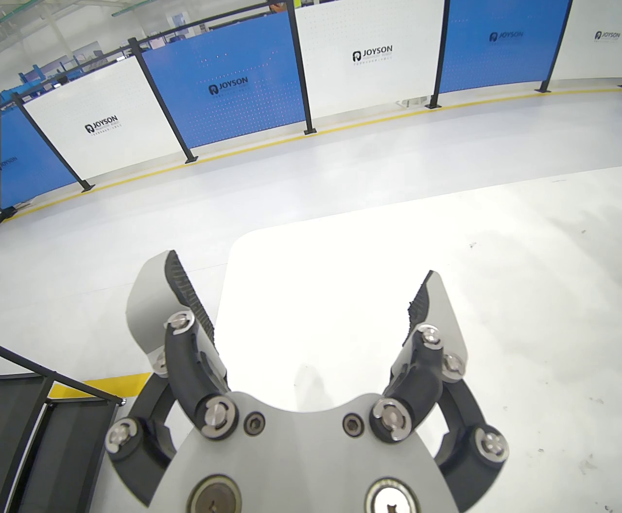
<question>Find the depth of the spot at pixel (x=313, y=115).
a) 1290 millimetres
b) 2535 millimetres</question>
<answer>b)</answer>
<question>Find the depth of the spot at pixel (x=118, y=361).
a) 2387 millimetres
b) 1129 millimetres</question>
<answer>b)</answer>
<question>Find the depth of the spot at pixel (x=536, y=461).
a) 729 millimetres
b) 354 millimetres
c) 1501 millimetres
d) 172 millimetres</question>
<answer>d)</answer>
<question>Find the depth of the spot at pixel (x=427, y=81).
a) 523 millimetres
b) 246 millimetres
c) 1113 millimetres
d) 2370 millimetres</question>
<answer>d)</answer>
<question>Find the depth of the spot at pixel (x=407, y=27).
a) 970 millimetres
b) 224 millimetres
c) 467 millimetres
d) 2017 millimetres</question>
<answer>d)</answer>
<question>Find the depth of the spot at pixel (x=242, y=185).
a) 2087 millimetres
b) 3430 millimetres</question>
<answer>a)</answer>
